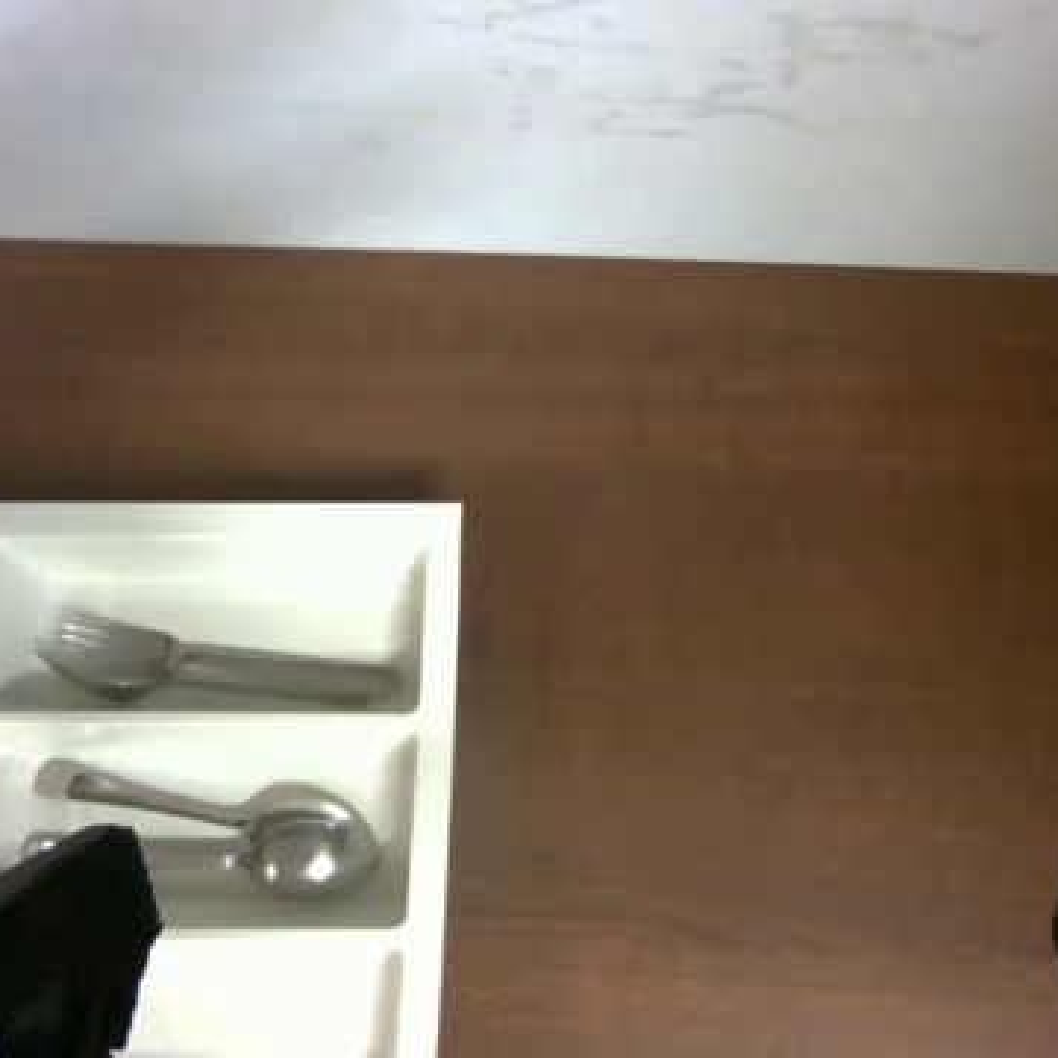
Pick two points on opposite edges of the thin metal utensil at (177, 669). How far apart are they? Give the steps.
True size ≈ 19.2 cm
Endpoints: (36, 644), (372, 705)
Size in the image = √((372 - 36)² + (705 - 644)²) = 341 px
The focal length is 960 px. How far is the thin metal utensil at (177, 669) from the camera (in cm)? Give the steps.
Distance = focal length × true size / size in the image = 960 × 19.2 / 341 = 54.1 cm
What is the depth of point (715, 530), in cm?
57.5
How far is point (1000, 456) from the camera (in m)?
0.595
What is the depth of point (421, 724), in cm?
48.0
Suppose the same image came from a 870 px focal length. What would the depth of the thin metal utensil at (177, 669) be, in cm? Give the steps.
Distance = focal length × true size / size in the image = 870 × 19.2 / 341 = 49.0 cm
